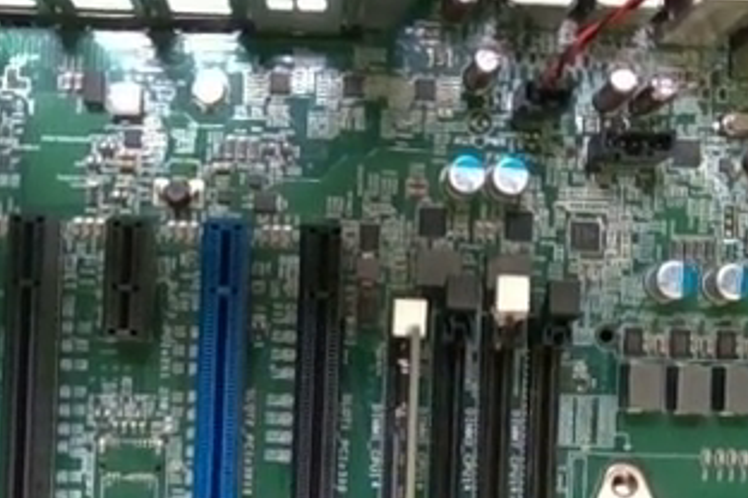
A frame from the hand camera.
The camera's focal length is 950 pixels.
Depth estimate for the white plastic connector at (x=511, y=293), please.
Approx. 7.4 in.
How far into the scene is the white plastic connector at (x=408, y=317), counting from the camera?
Approx. 7.3 in.
